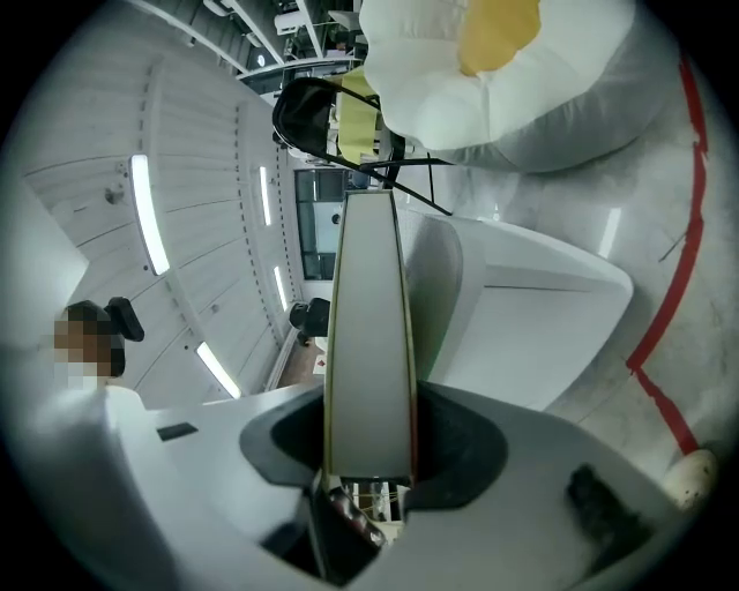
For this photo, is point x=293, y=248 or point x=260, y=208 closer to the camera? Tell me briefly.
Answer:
Point x=260, y=208, by the look of it.
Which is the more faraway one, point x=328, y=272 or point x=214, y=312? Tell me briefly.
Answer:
Probably point x=328, y=272.
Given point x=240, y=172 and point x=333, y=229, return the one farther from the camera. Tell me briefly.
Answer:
Point x=333, y=229 is the more distant one.
